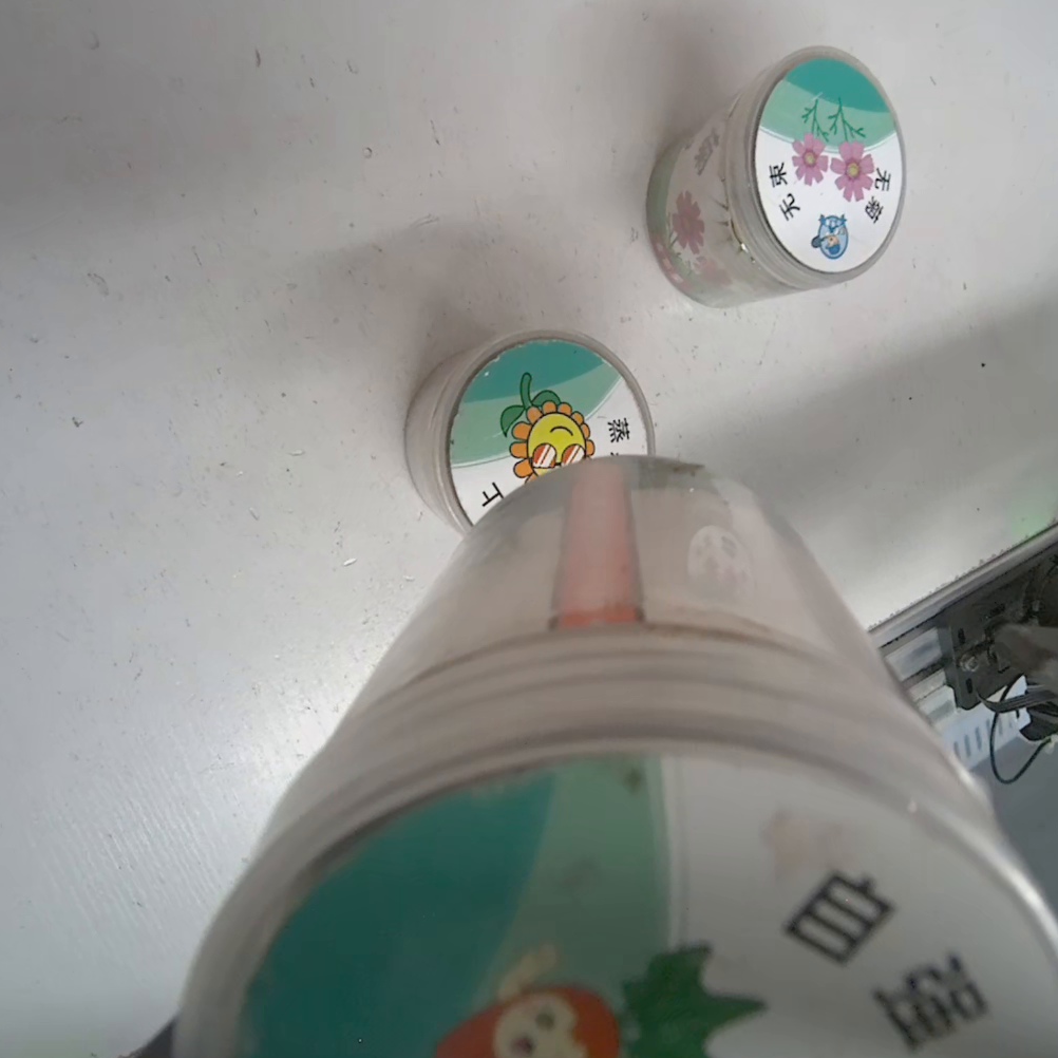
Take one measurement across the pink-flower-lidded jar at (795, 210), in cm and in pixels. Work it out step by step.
True size ≈ 8.2 cm
Edge pixels: (721, 111), (846, 278)
Size in the image = sqrt((846 - 721)^2 + (278 - 111)^2) = 209 px
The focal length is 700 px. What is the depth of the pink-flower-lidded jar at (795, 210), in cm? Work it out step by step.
Distance from the camera = focal length * true size / size in the image = 700 * 8.2 / 209 = 27.5 cm
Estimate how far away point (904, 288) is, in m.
0.43
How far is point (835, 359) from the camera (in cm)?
41.5
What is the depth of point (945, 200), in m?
0.43
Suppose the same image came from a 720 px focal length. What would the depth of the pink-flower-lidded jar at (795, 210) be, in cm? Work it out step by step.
Distance from the camera = focal length * true size / size in the image = 720 * 8.2 / 209 = 28.2 cm
